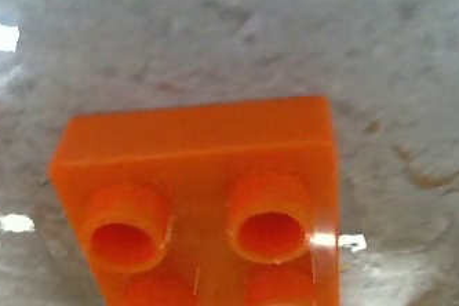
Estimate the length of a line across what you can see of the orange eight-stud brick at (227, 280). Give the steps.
Real size ≈ 3.1 cm
Opposite edges: (100, 292), (338, 270)
Apparent size = √((338 − 100)² + (292 − 270)²) = 239 px
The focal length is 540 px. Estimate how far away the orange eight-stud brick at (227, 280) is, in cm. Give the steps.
Distance = focal length × real size ÷ apparent size = 540 × 3.1 ÷ 239 = 7.0 cm
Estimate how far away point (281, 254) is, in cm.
6.3
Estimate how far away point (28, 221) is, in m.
0.07
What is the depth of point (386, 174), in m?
0.07
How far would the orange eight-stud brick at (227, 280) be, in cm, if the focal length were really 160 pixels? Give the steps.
Distance = focal length × real size ÷ apparent size = 160 × 3.1 ÷ 239 = 2.1 cm
